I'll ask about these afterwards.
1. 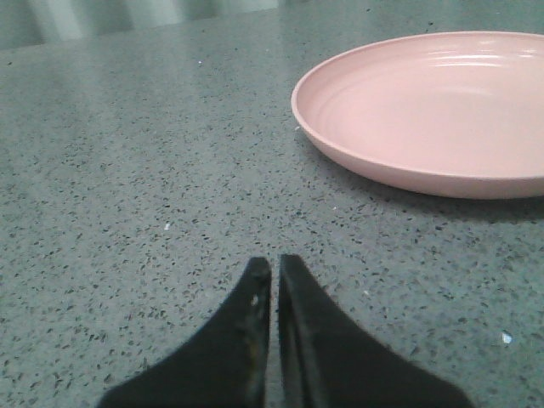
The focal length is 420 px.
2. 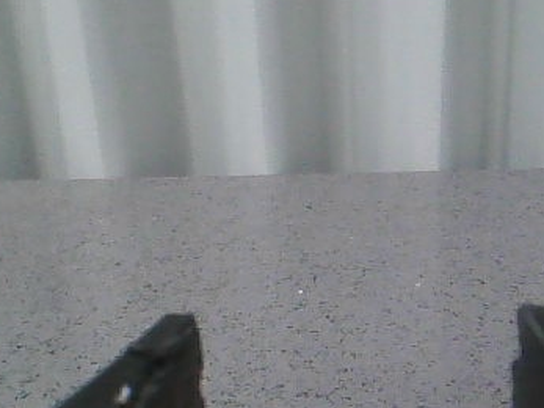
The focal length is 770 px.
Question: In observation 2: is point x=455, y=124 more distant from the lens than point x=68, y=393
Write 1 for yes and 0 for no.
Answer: 1

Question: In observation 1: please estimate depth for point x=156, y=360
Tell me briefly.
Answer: The scene depth at point x=156, y=360 is 15.3 centimeters.

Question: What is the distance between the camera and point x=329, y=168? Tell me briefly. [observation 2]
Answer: The scene depth at point x=329, y=168 is 69.2 centimeters.

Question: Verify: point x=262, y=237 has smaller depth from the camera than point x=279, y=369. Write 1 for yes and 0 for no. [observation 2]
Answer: 0

